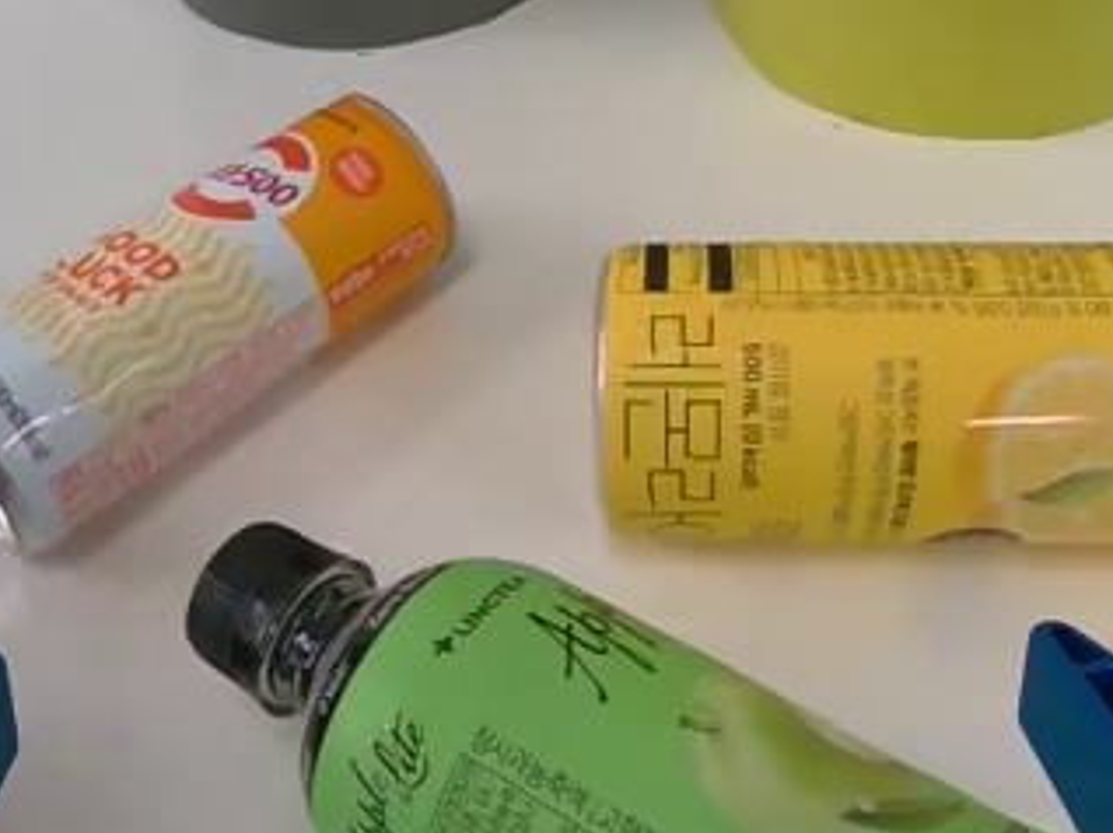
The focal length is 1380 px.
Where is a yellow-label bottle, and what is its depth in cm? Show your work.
Pixel: (838, 397)
Endpoints: (981, 246), (981, 533)
Size in pixels = 533 - 246 = 287 px
Actual size ≈ 5.9 cm
Distance from the camera = focal length · actual size / size in pixels = 1380 · 5.9 / 287 = 28.4 cm
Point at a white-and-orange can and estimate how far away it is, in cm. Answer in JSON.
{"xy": [89, 383], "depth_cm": 30.0}
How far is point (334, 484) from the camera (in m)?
0.332
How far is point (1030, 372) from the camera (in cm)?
26.6
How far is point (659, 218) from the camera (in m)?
0.397
